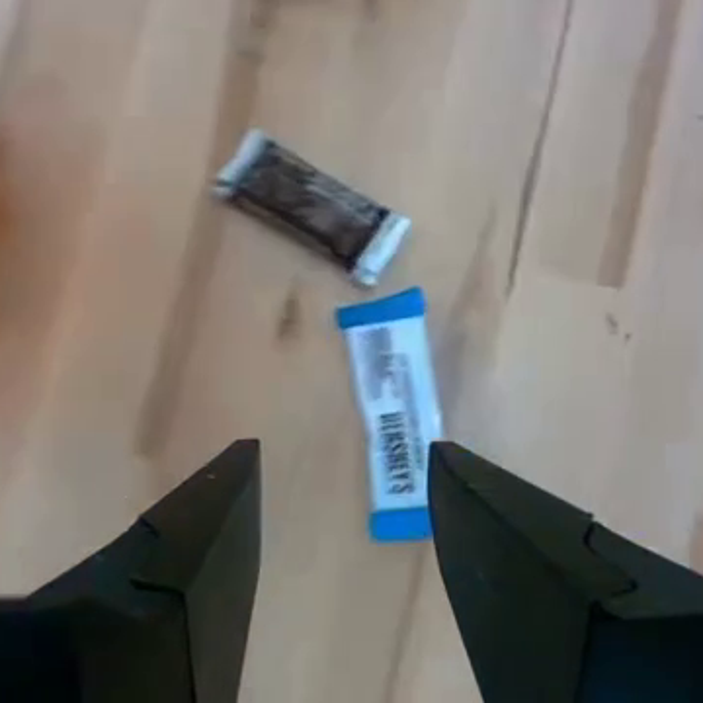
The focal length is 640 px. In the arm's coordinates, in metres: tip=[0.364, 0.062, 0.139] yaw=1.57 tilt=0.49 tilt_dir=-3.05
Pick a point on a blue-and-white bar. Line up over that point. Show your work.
Blue-and-white bar: pixel (391, 413)
Going straight down, the gripper lands at: (334, 457)
Error right in the picture ≈ 0.022 m
Error up in the picture ≈ 0.017 m
Picture right, in the arm's axes = (cos(yaw), sin(yaw)) = (cos(1.57), sin(1.57)) = (0.001, 1.000)
Picture up, in the arm's axes = (-sin(yaw), cos(yaw)) = (-1.000, 0.001)
Move = error right × picture right + error up × picture up = 0.022 × (0.001, 1.000) + 0.017 × (-1.000, 0.001) = (-0.017, 0.022) m
Goal = tip + move = (0.364, 0.062) + (-0.017, 0.022) = (0.347, 0.084) m
Length of the move = √((-0.017)² + 0.022²) = 0.028 m
Lined up before moving (within 0.02 m)? 0.028 ≥ 0.02, so no
